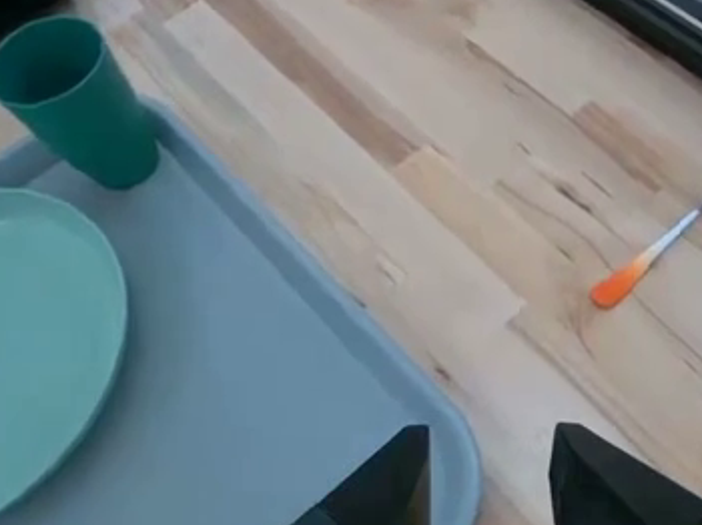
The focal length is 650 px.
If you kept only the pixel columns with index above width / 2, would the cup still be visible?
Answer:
no
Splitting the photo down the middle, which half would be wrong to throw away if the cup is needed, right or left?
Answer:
left
